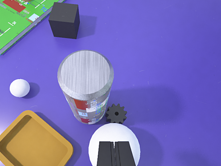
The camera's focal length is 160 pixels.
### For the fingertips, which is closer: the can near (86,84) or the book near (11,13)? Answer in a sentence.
That would be the can.

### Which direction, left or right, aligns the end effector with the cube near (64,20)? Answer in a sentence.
It's left for the cube near (64,20).

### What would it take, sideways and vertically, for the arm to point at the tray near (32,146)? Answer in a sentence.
Move 11.1 cm to the left and 8.5 cm down to align with the tray near (32,146).

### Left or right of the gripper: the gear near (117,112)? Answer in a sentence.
The answer is right.

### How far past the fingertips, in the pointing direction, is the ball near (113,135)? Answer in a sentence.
It's 5.0 cm.

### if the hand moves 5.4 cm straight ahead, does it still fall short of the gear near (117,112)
yes

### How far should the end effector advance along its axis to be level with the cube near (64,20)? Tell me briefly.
Roughly 20.6 cm.

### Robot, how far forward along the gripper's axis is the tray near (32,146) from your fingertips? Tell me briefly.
Still 7.9 cm.

